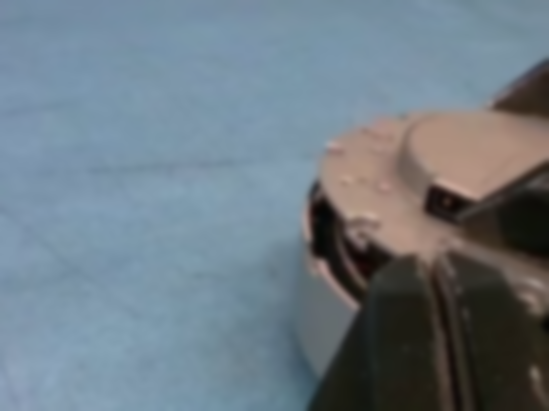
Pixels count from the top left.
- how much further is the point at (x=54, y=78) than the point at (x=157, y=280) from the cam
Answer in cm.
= 8.1
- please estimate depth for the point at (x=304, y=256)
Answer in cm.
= 13.5
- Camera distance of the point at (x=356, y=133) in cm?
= 16.2
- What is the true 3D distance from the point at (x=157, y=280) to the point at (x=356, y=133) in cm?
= 6.1
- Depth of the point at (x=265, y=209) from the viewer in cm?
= 20.4
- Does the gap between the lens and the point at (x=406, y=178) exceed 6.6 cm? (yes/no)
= yes
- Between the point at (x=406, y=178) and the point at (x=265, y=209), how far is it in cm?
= 7.0
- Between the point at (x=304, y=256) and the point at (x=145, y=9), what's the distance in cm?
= 22.4
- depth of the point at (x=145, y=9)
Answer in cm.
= 32.3
